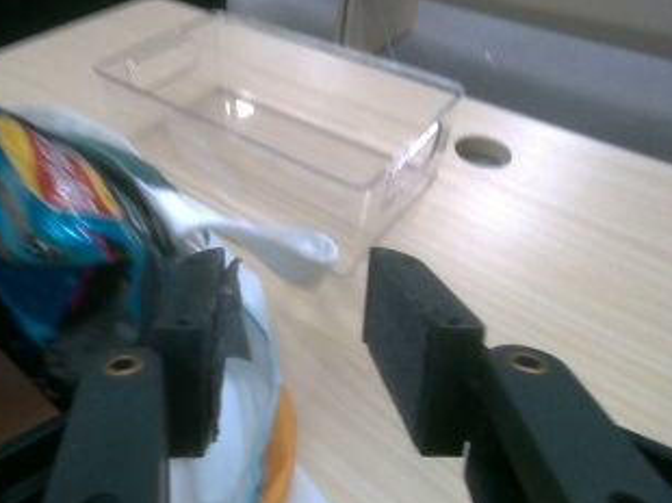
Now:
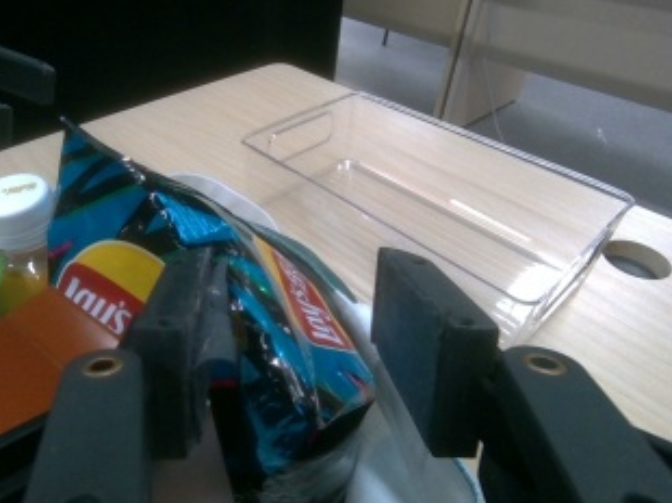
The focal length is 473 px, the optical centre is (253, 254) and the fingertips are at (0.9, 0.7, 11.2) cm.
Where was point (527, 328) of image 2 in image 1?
[377, 219]
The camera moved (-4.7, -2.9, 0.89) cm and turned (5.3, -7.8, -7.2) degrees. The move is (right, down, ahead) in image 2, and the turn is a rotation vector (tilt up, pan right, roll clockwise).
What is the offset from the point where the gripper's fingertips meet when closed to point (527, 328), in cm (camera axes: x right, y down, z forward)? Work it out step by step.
Match in image 1: (377, 219)
Lens distortion: small
Corrected for the turn = (377, 219) rotated by (-5.3, 7.8, 7.2) degrees = (449, 283)
Disparity in x = 449 − 527 = -78 px
Pixels from centre = 449 − 253 = 196 px
Depth = (focal length × move right − pixels from centre × move ahead) / disparity = (473 × (-4.7) − 196 × 0.89) / (-78) = (-2223.1 − 174.44) / (-78) = -2397.54 / (-78) = 30.7 cm
Right of the camera ≈ 18.0 cm
Down from the camera ≈ 4.8 cm
From the fingertips = (right, down, depth) − fingertips = (18.0, 4.8, 30.7) − (0.9, 0.7, 11.2) = (17.1, 4.1, 19.5) cm
Is that point where the fingertips would close? no
